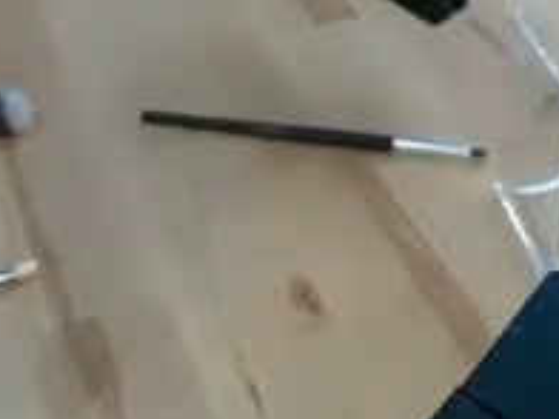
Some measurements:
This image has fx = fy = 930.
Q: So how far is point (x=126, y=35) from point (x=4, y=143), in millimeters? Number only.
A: 87
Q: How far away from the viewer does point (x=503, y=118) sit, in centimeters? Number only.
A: 38.7
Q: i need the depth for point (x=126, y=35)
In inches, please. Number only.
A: 17.9
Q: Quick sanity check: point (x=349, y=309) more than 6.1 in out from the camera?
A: yes
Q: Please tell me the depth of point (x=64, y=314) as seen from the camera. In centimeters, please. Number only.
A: 32.4
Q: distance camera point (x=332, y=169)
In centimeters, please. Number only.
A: 36.9
